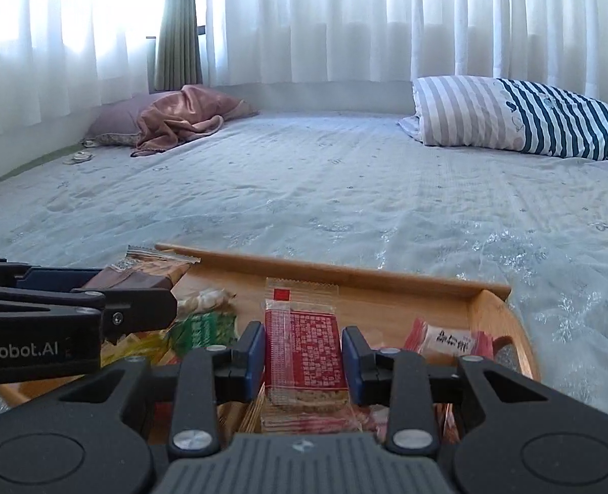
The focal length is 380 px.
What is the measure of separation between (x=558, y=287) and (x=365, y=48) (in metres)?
1.382

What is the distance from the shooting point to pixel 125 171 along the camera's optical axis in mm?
825

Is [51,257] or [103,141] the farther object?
[103,141]

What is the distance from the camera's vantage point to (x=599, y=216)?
1.774 feet

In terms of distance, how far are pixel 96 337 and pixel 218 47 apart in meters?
1.749

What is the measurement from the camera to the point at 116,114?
1168 mm

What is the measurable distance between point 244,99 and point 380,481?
1.760m

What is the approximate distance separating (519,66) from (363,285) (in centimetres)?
140.0

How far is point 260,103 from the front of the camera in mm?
1632

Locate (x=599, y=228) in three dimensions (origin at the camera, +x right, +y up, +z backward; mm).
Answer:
(495, 29, -491)

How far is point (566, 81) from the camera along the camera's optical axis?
45.47 inches

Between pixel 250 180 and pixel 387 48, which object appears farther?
pixel 387 48

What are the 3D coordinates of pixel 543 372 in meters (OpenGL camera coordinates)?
(0.184, -0.097, -0.237)

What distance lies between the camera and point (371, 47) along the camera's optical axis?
1.381 meters

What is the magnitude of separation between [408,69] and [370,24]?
245 mm

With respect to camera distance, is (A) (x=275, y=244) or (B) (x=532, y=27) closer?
(A) (x=275, y=244)

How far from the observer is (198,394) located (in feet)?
0.238

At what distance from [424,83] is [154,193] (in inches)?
36.41

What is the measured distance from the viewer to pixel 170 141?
1032mm

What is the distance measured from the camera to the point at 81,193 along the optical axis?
2.217 ft

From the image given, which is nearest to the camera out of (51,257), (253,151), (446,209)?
(51,257)

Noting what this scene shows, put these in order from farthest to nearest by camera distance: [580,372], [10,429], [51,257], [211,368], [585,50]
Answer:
1. [585,50]
2. [51,257]
3. [580,372]
4. [211,368]
5. [10,429]

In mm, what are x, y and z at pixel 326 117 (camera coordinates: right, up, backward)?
(86, 497, -1394)
